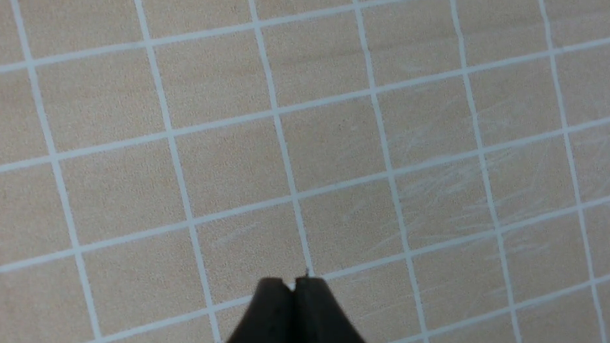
<question>Find the distance between pixel (117, 322) and the camera.
(A) 9.7in
(B) 17.8in</question>
<answer>(A)</answer>
<question>Find the distance between pixel (201, 173) and the camera.
(A) 4.9in
(B) 10.0in</question>
<answer>(B)</answer>
<question>Find the distance between pixel (236, 177) and the camera.
(A) 10.2in
(B) 2.4in
(C) 6.3in
(D) 3.8in</question>
<answer>(A)</answer>
<question>Find the distance between pixel (361, 195) and the camera.
(A) 10.8in
(B) 19.9in</question>
<answer>(A)</answer>
<question>Find the distance between pixel (171, 32) and the camera.
(A) 3.5in
(B) 16.4in
(C) 5.9in
(D) 9.8in</question>
<answer>(D)</answer>
<question>Find the distance between pixel (168, 198) and the camera.
(A) 9.9in
(B) 30.5in
(C) 53.5in
(D) 17.3in</question>
<answer>(A)</answer>
<question>Camera distance of pixel (379, 314)?
(A) 10.9in
(B) 5.6in</question>
<answer>(A)</answer>
